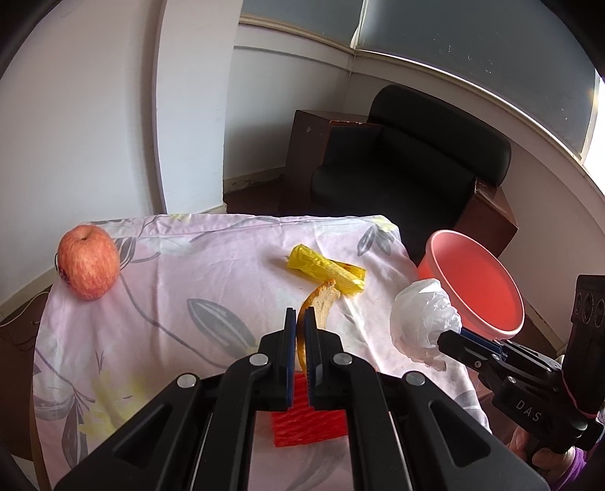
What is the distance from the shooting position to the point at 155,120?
568mm

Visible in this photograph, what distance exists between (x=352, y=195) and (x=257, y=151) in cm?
73.8

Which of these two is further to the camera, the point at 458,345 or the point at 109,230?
the point at 109,230

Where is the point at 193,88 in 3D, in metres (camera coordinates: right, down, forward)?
(-0.364, -0.567, 0.574)

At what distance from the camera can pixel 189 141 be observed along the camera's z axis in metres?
0.709

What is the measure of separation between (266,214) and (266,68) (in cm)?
78.9

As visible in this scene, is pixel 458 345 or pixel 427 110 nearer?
pixel 458 345

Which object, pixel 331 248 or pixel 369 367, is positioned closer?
pixel 369 367

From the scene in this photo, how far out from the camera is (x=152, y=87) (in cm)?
50.4

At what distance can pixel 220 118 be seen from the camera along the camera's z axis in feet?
2.390

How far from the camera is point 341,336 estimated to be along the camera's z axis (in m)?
0.229

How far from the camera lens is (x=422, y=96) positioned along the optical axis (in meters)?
0.902

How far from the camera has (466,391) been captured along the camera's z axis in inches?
7.07

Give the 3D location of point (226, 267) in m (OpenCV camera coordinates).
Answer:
(-0.086, 0.013, 0.261)

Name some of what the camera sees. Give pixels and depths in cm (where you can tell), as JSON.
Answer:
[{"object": "red foam net", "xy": [306, 419]}, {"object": "pink floral cloth", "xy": [169, 302], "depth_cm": 21.3}, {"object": "dark armchair", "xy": [408, 151], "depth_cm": 98.0}, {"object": "yellow bag roll", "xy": [325, 268], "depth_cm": 25.8}, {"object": "red apple", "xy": [88, 261]}, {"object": "bin", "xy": [423, 268], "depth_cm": 30.4}]

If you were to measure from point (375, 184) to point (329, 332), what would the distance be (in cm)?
85.9

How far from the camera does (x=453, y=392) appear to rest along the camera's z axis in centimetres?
18.3
